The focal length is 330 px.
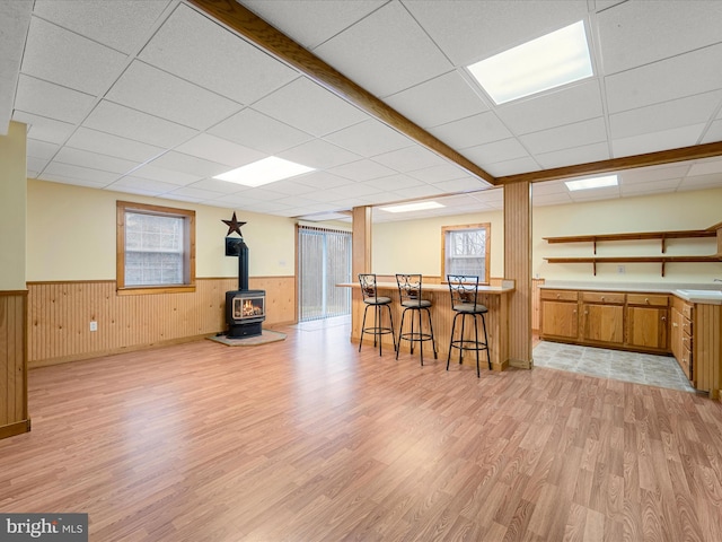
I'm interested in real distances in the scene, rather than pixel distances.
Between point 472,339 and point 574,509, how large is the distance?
8.76ft

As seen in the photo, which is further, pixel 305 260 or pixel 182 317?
pixel 305 260

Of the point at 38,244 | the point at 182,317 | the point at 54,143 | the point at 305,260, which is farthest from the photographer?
the point at 305,260

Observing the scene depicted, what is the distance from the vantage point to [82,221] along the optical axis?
15.1 feet

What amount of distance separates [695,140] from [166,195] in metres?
6.40

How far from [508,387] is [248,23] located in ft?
12.1

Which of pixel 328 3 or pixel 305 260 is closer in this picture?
pixel 328 3

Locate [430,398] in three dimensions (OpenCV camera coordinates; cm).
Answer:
(66, 121, 320)

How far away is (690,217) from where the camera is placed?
16.1 ft

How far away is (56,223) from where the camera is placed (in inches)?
173

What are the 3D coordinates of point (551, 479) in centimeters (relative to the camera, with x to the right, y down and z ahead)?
(112, 123, 197)

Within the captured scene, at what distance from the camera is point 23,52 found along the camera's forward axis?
5.55 feet

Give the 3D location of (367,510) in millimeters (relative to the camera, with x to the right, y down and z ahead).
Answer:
(32, 1240, 1729)

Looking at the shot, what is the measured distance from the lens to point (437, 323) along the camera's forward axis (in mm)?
4641

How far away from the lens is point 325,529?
1.61 m

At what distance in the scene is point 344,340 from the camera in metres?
5.80

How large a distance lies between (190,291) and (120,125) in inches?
141

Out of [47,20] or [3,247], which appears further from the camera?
[3,247]

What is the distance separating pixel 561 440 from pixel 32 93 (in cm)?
426

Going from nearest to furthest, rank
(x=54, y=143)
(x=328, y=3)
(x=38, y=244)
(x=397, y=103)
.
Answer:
1. (x=328, y=3)
2. (x=397, y=103)
3. (x=54, y=143)
4. (x=38, y=244)

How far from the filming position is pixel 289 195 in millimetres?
5094

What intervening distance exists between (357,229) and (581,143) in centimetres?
352

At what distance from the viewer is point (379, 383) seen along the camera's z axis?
361 cm
